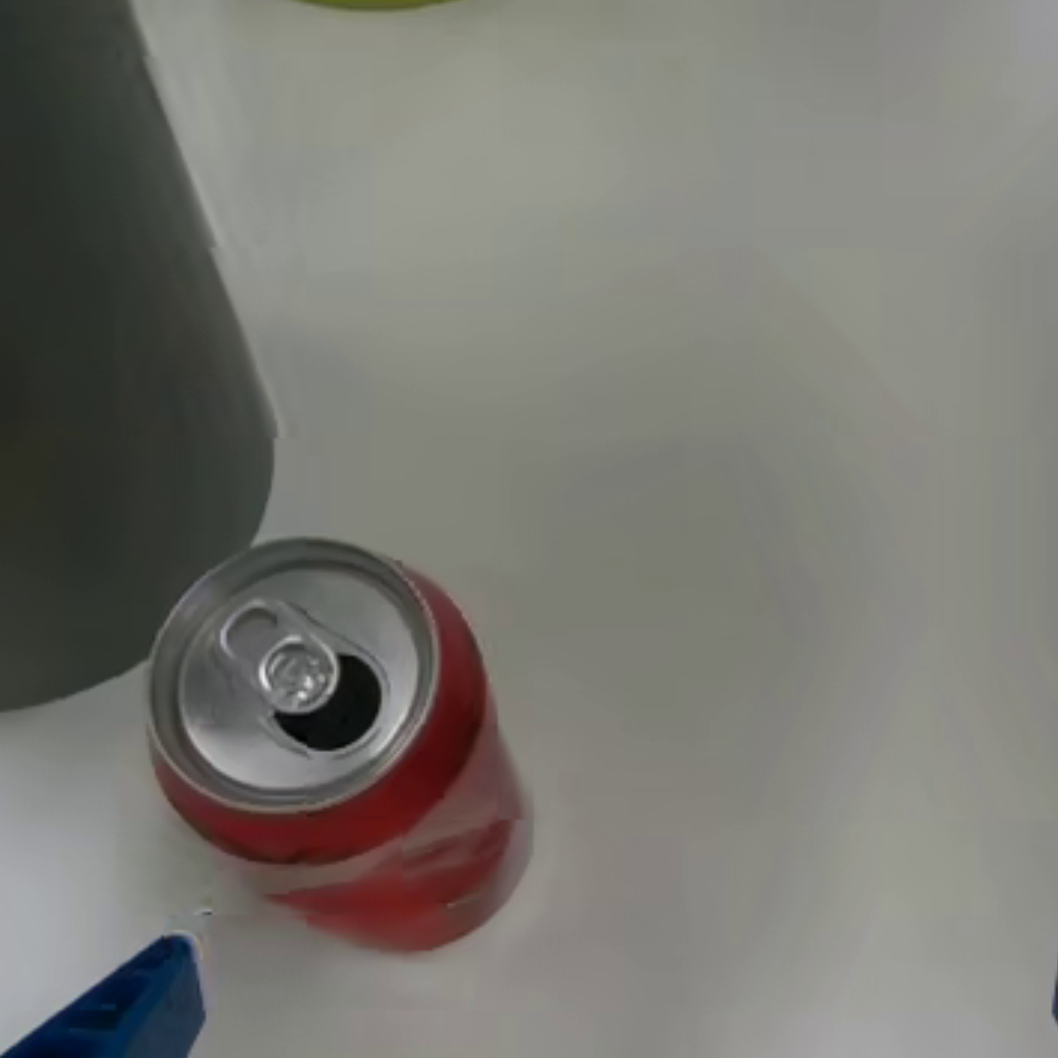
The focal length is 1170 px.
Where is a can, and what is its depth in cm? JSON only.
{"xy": [356, 743], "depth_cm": 21.1}
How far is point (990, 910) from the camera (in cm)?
31.7
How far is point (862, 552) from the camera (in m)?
0.364
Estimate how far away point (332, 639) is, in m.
0.219
